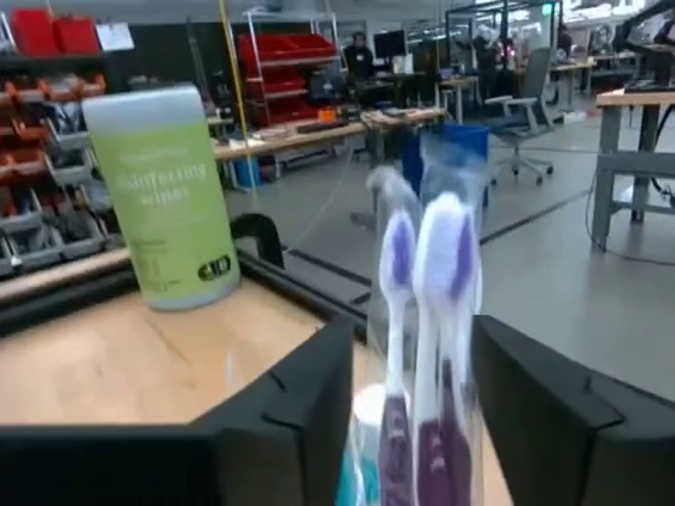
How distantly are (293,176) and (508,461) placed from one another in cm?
513.0

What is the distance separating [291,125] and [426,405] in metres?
2.65

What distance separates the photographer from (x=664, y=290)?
1966mm

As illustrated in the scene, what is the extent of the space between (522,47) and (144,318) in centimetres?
550.4

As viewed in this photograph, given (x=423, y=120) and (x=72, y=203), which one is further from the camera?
(x=423, y=120)

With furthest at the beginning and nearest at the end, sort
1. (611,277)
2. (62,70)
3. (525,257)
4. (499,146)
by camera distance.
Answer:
(499,146)
(525,257)
(611,277)
(62,70)

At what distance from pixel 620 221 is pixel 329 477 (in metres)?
3.25

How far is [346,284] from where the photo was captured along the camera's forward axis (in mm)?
2436

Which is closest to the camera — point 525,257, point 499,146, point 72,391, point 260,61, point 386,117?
point 72,391

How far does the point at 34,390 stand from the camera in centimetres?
38.2

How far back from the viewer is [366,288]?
2.37m

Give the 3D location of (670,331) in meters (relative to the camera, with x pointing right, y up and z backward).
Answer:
(1.300, -0.305, -1.682)

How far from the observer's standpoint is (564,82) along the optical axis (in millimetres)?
5264

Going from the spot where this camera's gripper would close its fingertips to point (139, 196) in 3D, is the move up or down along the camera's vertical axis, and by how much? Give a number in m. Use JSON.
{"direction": "up", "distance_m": 0.072}

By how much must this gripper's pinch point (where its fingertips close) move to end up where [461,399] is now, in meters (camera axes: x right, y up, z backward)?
(0.018, -0.023, -0.020)

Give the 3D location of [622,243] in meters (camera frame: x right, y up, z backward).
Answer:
(1.624, 0.052, -2.481)

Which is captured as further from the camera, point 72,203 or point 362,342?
point 72,203

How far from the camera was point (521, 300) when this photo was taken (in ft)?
6.77

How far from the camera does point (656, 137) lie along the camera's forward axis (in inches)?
96.15

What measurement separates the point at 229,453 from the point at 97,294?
554 millimetres

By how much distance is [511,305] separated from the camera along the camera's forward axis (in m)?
2.02

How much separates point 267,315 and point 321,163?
4.95 m

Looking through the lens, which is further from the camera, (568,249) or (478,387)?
(568,249)

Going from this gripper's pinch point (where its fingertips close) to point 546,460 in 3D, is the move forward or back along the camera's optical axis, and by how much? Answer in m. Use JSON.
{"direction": "back", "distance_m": 0.040}

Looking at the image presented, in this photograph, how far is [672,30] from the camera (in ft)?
7.30

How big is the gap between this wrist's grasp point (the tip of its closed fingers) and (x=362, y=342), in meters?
0.28

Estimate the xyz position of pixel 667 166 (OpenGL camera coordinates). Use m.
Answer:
(1.554, 0.408, -2.033)
